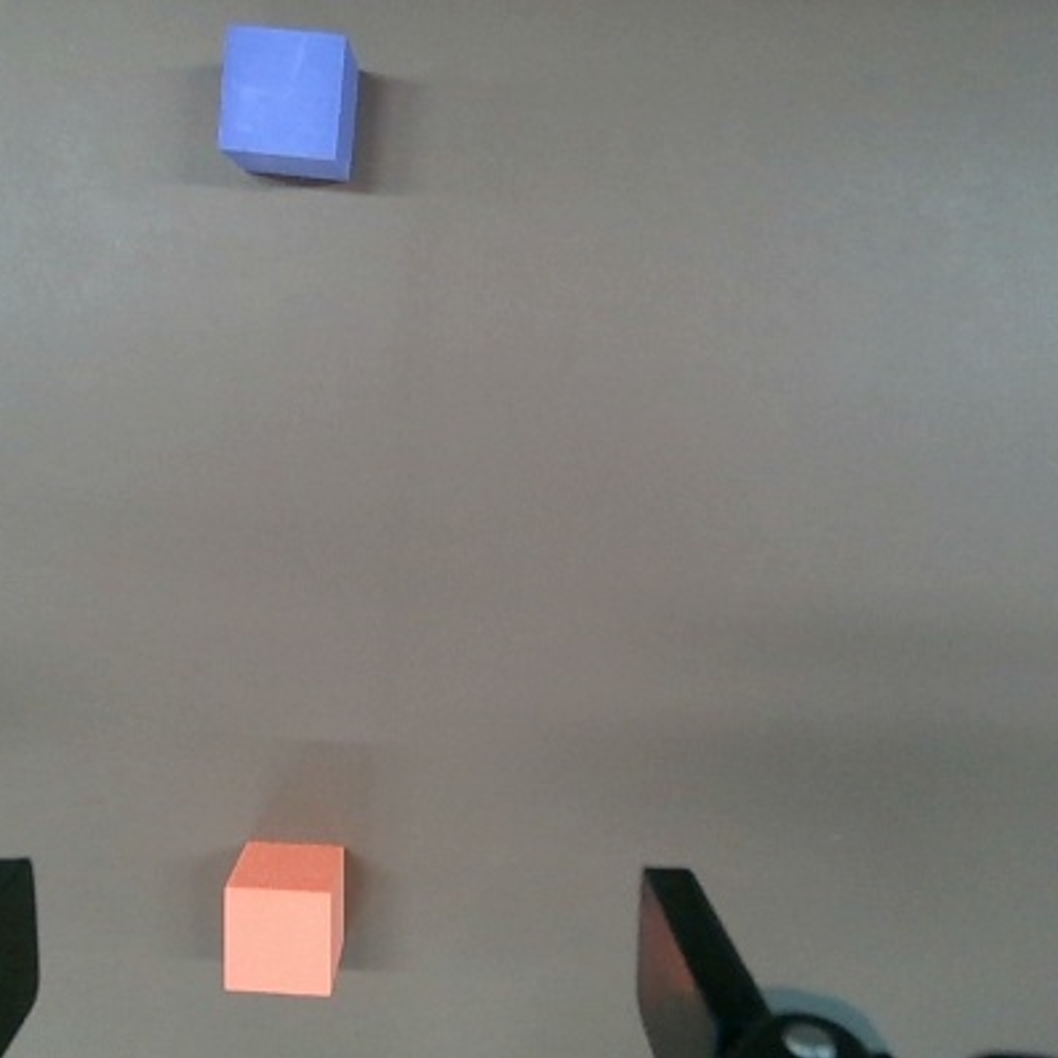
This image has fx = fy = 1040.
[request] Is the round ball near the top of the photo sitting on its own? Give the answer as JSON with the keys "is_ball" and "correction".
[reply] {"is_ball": false, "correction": "The object near the top is a cube, not a round ball."}
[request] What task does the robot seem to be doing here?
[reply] Probably picking up or moving blocks
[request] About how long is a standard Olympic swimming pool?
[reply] 50 metres
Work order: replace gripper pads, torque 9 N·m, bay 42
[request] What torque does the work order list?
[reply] 9 N·m
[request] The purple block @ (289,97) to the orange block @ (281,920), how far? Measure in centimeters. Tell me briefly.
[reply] They're about 43.7cm apart.
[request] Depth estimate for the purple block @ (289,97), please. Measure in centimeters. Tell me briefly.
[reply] 50.7cm from the camera.
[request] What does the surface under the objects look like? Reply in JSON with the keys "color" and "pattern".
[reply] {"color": "grey", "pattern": "plain"}
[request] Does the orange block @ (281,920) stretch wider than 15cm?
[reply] no
